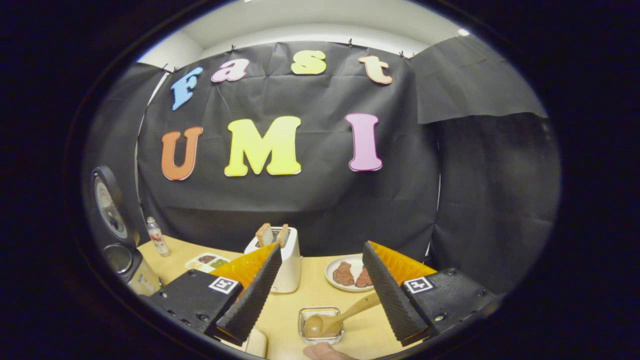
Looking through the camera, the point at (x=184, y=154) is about 601 millimetres away.
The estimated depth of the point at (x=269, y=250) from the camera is 127 millimetres.
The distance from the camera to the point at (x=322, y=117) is 709 millimetres.
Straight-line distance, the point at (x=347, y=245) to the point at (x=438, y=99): 998 millimetres.
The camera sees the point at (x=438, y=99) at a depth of 548 millimetres.
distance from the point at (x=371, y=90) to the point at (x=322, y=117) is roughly 346 millimetres
